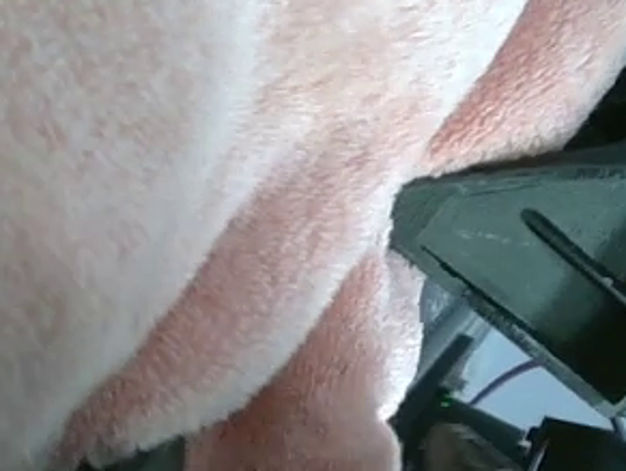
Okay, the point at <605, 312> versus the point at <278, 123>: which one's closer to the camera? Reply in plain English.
Of the two, the point at <605, 312> and the point at <278, 123>, the one nearest the camera is the point at <278, 123>.

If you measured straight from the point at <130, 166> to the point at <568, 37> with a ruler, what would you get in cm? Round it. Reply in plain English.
A straight line from the point at <130, 166> to the point at <568, 37> would be 12 cm long.

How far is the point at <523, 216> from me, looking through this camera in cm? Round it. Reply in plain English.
From where the picture was taken, the point at <523, 216> is about 19 cm away.

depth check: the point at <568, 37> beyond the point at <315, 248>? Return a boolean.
True

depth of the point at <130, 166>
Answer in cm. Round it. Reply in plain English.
The point at <130, 166> lies at roughly 10 cm from the camera.

